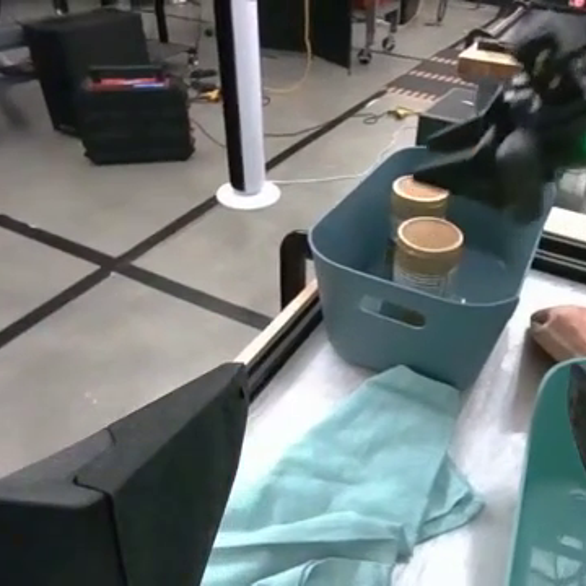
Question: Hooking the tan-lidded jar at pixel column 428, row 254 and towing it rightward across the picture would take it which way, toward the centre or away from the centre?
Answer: away from the centre

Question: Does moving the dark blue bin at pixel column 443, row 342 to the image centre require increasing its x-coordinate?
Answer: no

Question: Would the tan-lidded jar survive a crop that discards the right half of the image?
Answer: no

